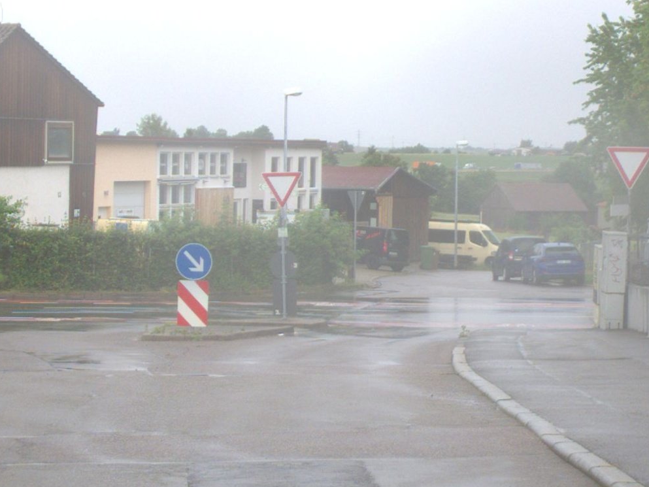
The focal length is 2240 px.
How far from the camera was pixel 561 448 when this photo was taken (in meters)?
17.1

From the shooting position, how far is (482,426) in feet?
63.5

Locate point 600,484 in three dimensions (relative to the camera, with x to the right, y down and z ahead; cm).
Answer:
(181, 157, 1464)

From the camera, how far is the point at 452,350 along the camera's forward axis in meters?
32.6

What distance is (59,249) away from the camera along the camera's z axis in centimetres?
6478

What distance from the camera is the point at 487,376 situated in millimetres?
25728

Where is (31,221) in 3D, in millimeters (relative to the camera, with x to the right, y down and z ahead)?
(-8545, -633, 65107)

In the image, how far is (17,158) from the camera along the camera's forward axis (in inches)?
2901

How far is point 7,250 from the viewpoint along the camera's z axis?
213 feet

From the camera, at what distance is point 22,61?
7389 cm

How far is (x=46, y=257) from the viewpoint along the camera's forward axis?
6495cm
